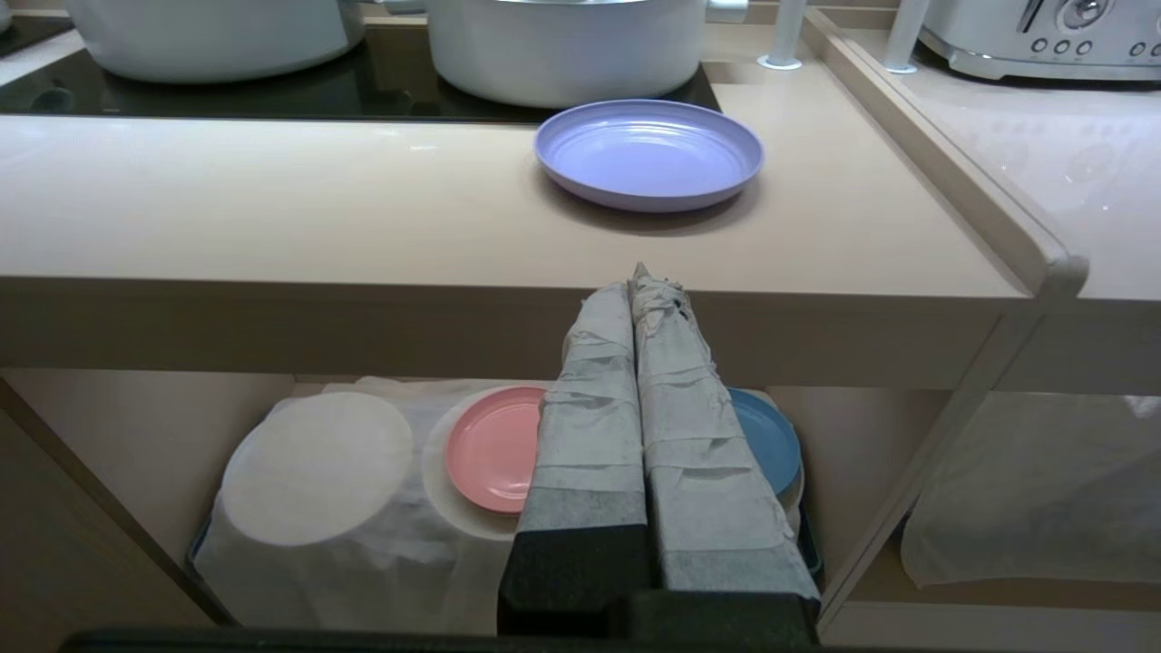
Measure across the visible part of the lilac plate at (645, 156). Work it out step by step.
Actual size ~ 19.0 cm
Edge pixels: (538, 156), (763, 156)
Apparent size = 763 - 538 = 225 px
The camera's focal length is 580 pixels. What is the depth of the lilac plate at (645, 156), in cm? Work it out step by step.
Distance from the camera = focal length * actual size / apparent size = 580 * 19.0 / 225 = 49.0 cm
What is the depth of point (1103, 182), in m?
0.520
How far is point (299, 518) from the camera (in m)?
0.708
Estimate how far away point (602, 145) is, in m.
0.541
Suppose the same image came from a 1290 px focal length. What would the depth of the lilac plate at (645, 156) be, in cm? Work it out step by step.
Distance from the camera = focal length * actual size / apparent size = 1290 * 19.0 / 225 = 108.9 cm
